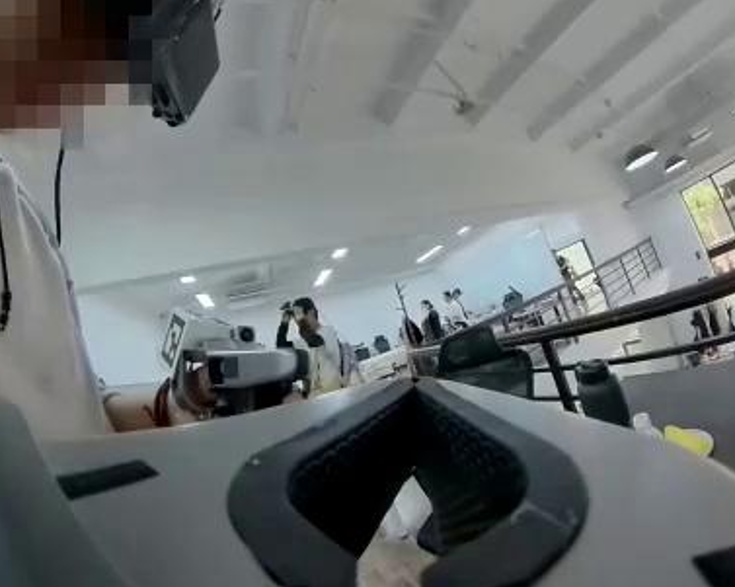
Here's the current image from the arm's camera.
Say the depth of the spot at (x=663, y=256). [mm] Estimated at 4433 millimetres.
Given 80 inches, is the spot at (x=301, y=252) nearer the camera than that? no
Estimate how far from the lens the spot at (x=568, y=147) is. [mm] Roughly 4210 millimetres.
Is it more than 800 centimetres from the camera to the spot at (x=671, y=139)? no
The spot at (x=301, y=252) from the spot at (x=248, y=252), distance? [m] About 0.445 metres apart.
